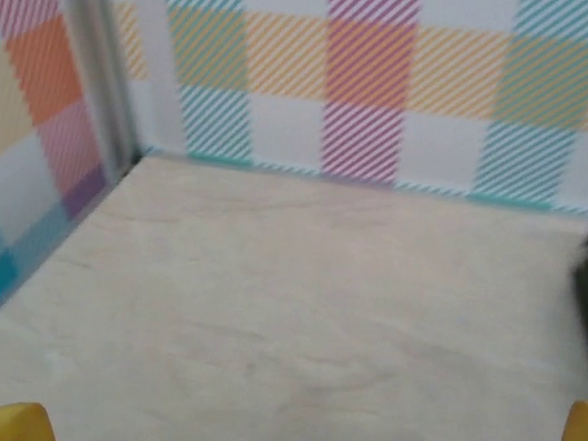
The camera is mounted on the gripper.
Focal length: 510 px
The camera sees point column 551, row 255 at a depth of 18.6 in.
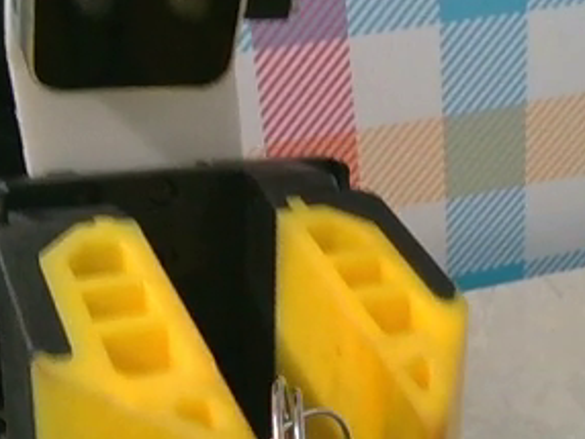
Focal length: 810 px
The camera sees point column 432, row 154 at a depth of 31.0 in.
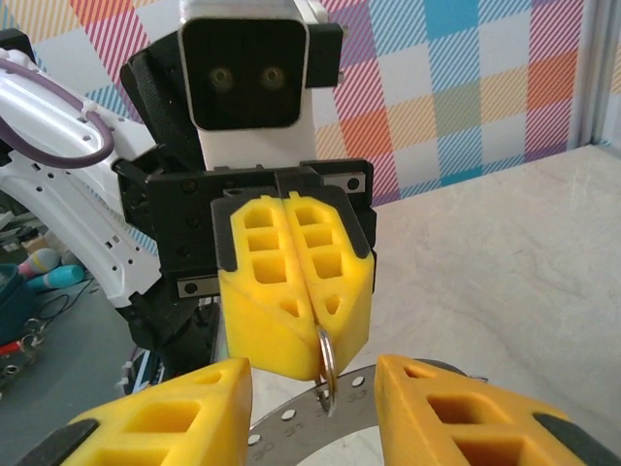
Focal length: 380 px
The camera sees point column 587, row 356 at a depth of 15.5 in.
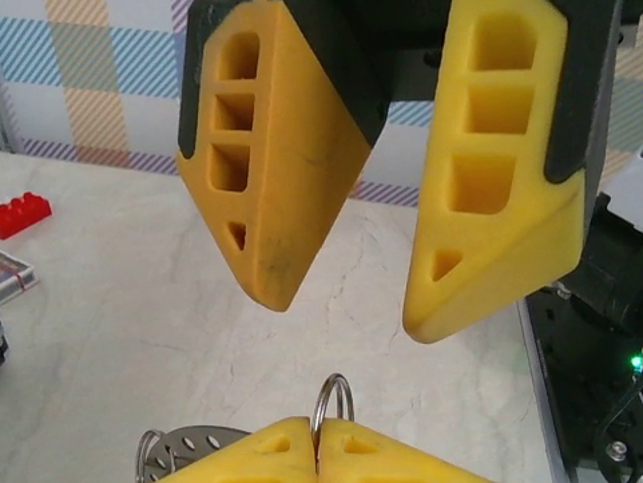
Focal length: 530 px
The camera sees point column 225, row 103 at a depth of 4.4 in.
